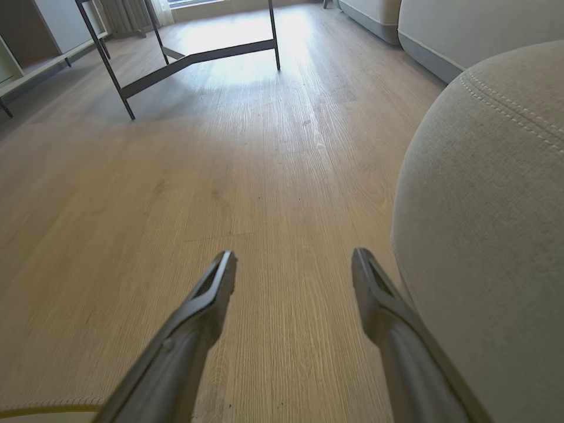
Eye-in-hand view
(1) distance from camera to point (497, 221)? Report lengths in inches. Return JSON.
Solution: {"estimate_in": 6.8}
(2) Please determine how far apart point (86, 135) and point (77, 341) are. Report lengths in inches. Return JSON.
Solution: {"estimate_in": 35.8}
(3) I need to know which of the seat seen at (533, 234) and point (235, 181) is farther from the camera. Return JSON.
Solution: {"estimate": "point (235, 181)"}
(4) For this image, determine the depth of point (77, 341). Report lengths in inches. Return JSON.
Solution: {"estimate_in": 18.8}
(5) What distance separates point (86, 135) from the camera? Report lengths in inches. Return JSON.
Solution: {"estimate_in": 43.7}
